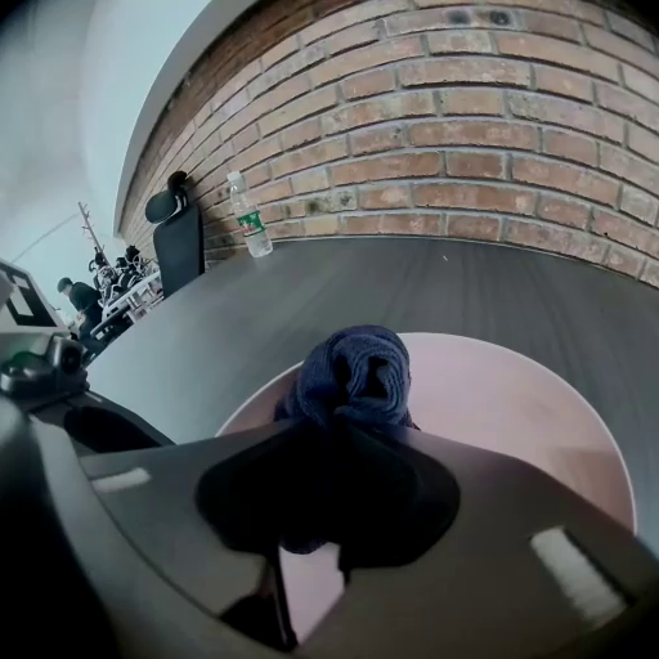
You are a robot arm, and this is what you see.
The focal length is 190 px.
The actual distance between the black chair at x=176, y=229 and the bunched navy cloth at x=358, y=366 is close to 93.5 cm.
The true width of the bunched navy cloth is 6.2 cm.
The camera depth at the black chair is 63.4 cm.
